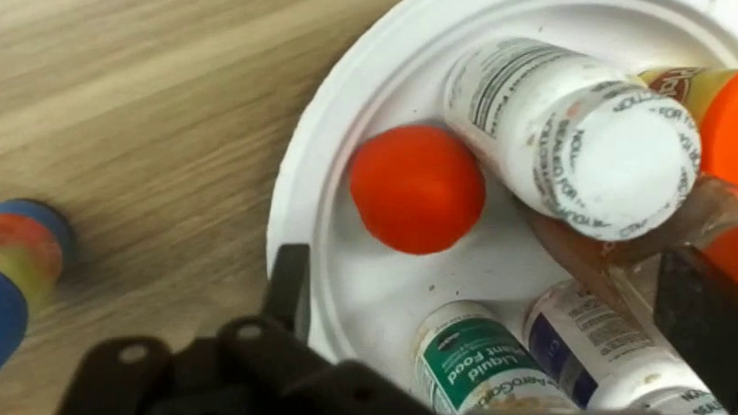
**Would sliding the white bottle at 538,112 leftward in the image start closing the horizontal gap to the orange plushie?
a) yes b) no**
a)

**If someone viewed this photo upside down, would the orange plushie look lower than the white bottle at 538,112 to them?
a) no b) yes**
a)

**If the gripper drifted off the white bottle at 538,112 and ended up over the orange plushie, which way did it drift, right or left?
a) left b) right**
a)

